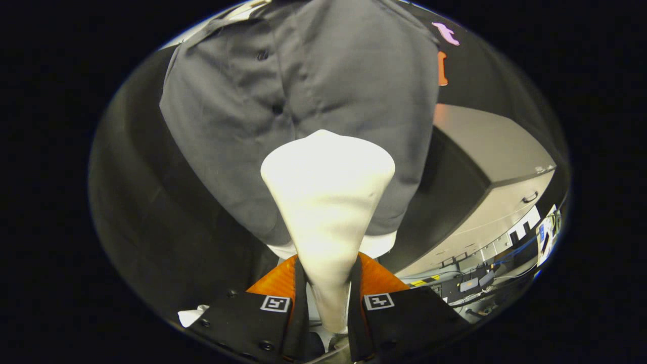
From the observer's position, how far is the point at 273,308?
0.060 metres
